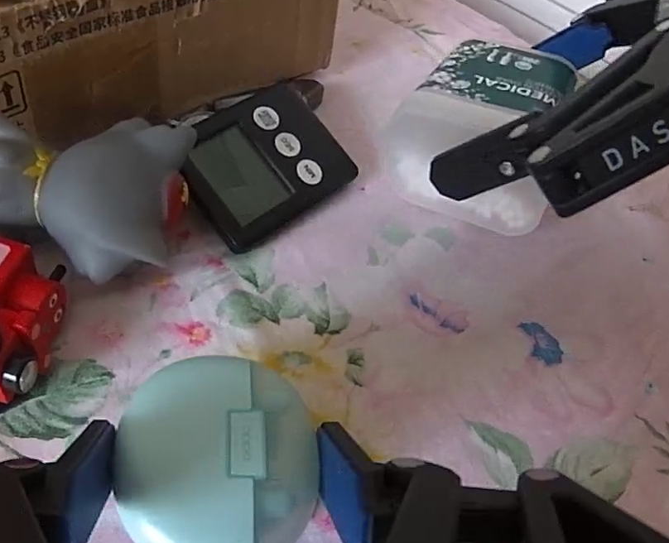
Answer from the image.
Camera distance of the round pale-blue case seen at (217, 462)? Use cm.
Roughly 13.1 cm.

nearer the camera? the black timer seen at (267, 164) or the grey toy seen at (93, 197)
The grey toy is nearer.

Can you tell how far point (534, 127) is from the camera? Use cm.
I'd say 17.3 cm.

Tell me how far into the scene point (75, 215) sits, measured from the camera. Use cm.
17.9 cm.

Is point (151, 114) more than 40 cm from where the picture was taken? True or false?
False

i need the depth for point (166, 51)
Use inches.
The camera is 9.0 in from point (166, 51).

